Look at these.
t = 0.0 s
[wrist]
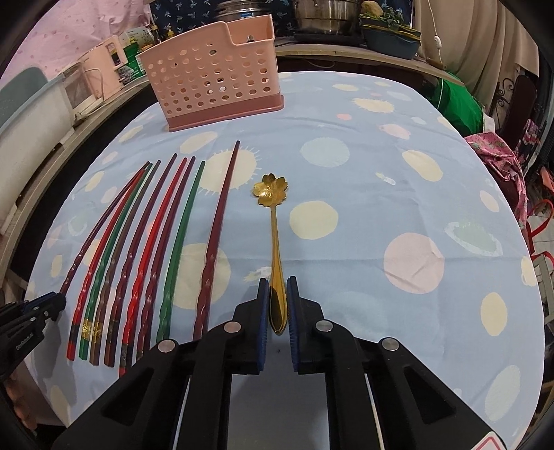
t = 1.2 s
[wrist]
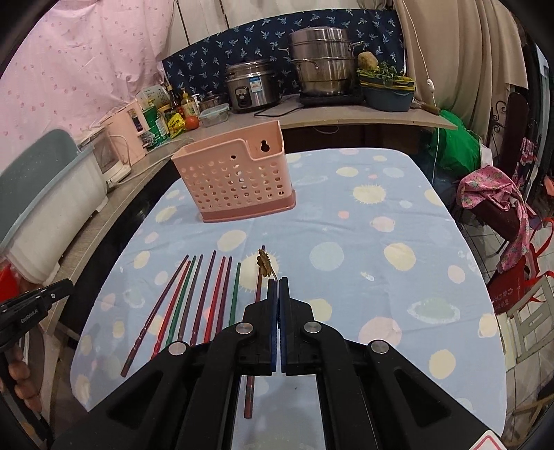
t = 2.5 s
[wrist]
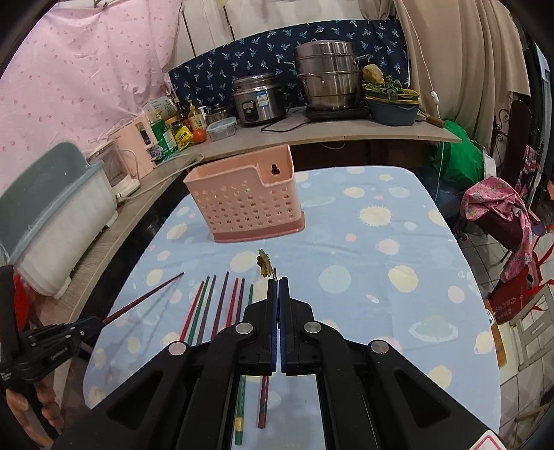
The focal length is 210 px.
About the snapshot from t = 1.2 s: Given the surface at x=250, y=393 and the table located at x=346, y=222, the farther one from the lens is the table located at x=346, y=222.
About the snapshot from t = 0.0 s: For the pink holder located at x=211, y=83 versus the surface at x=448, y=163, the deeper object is the pink holder located at x=211, y=83.
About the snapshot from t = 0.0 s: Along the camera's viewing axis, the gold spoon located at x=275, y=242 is 0.15 m out.
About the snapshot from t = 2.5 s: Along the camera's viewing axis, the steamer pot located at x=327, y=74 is 0.67 m out.
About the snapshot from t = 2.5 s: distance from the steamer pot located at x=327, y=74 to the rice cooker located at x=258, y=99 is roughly 0.34 m
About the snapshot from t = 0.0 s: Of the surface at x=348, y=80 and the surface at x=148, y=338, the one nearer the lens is the surface at x=148, y=338.
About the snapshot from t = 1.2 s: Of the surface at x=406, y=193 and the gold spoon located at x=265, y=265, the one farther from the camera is the surface at x=406, y=193.
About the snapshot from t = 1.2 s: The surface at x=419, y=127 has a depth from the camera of 0.67 m.
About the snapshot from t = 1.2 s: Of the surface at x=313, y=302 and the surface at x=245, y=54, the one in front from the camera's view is the surface at x=313, y=302.
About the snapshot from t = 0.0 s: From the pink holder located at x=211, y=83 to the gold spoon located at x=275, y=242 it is 0.23 m.
